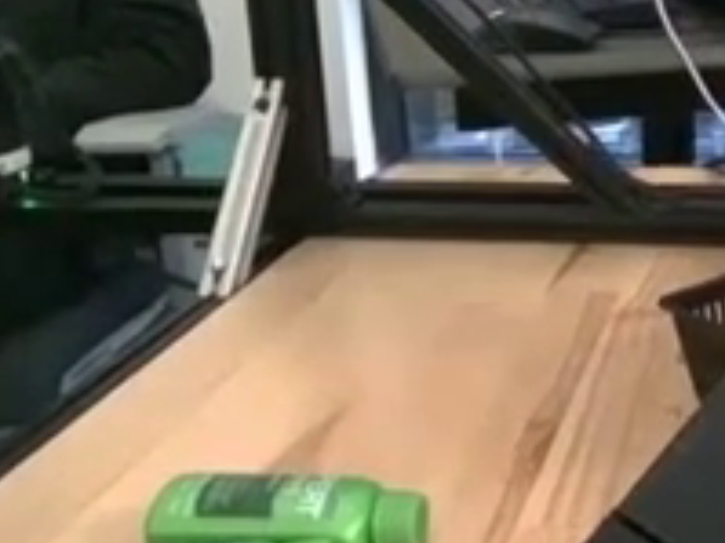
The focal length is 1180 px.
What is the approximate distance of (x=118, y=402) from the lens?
2.093 feet

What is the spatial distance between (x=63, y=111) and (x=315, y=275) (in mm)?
943

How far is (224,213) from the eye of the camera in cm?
79.9

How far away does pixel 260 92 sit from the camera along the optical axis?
828 mm

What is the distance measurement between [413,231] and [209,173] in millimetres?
212

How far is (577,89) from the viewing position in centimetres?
109.7

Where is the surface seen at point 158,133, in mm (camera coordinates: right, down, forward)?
(-251, -181, 1638)

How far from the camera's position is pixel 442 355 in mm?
648

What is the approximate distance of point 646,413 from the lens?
549 mm

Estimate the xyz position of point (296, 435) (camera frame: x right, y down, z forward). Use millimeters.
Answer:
(-27, 75, 576)

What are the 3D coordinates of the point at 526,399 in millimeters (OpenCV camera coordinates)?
(80, 62, 580)

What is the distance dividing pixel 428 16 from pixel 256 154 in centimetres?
14.5

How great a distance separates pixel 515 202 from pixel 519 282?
0.381 feet

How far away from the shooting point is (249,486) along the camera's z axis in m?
0.48

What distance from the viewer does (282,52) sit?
822 millimetres

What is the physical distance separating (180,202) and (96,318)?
846 millimetres

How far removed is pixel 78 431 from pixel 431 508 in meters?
0.20

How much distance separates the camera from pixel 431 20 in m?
0.80
